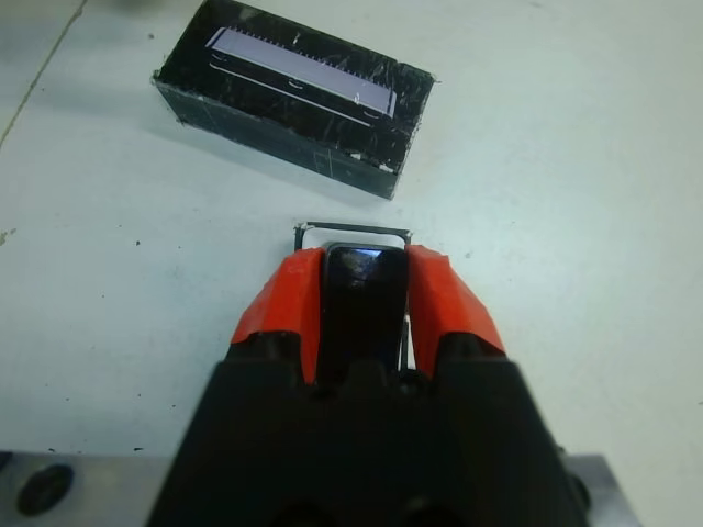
Query: What distance separates the point at (650,211) from the camera?
[a] 7.1 inches
[b] 67.9 inches
[c] 31.9 inches
[d] 15.0 inches
Result: [a] 7.1 inches
Query: Give an estimate of the distance between the point at (319,153) and the point at (650,211).
[a] 33.7 inches
[b] 15.6 inches
[c] 7.2 inches
Result: [c] 7.2 inches
Query: Next: the point at (472,29) or the point at (319,153), which is closer to the camera?
[a] the point at (319,153)
[b] the point at (472,29)
Result: [a] the point at (319,153)
Query: Find out if the point at (245,89) is farther than 3.6 inches from the camera
[a] Yes
[b] No
Result: [a] Yes
Query: Tell me the distance from the viewpoint to the point at (616,73).
[a] 13.8 inches
[b] 7.5 inches
[c] 25.5 inches
Result: [b] 7.5 inches
Query: How far are the point at (207,123) and the point at (644,368) from each other?
[a] 9.7 inches
[b] 15.1 inches
Result: [a] 9.7 inches
